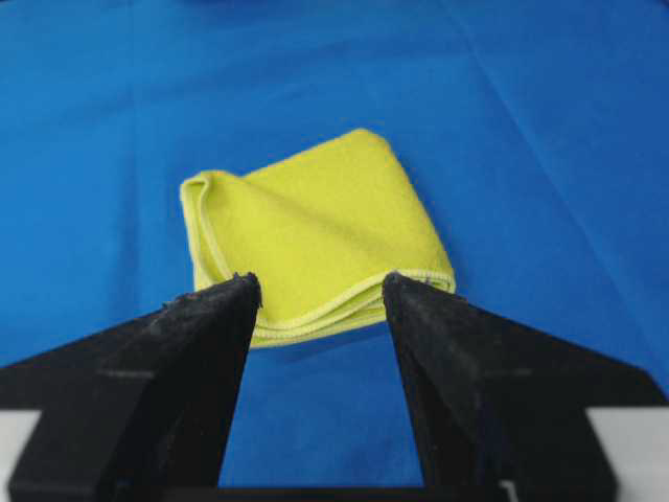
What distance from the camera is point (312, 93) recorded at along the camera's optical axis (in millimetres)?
555

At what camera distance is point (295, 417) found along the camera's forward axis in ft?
1.148

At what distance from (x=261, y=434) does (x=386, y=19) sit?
16.89 inches

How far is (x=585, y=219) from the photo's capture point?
424mm

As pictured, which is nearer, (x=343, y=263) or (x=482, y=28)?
(x=343, y=263)

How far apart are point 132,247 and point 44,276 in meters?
0.058

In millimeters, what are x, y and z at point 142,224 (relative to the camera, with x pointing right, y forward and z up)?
(-128, 464, 25)

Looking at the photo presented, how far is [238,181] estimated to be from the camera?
0.446m

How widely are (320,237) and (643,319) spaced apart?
18.4cm

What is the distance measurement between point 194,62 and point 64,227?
0.716 feet

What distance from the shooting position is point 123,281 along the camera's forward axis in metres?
0.427

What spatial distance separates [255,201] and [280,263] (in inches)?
2.24

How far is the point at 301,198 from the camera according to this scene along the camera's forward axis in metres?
0.435

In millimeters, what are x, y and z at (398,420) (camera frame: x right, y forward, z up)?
(34, 342, -81)

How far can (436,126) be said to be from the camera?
50.7 centimetres

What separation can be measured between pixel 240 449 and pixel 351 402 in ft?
0.200

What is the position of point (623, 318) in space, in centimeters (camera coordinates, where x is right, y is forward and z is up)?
(16.0, 37.0, -3.1)

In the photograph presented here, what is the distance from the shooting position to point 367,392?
1.166 ft

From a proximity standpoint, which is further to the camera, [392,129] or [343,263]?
[392,129]

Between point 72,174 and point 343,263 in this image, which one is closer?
point 343,263

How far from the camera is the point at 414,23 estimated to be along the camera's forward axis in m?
0.618
